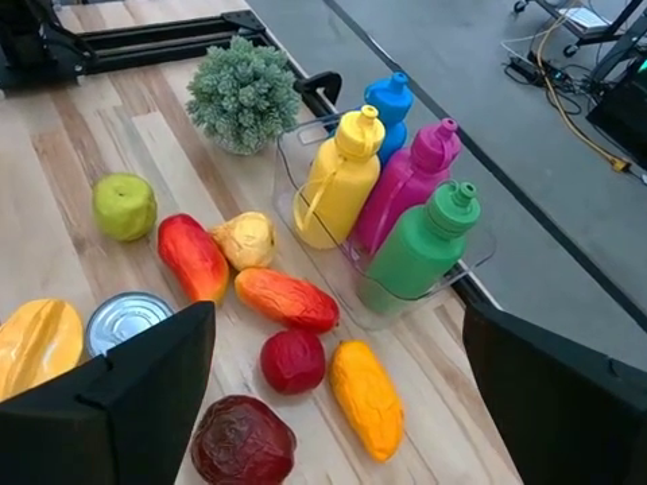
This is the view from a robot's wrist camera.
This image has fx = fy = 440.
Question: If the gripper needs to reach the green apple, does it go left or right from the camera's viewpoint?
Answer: Left

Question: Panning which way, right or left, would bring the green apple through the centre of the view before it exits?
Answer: Left

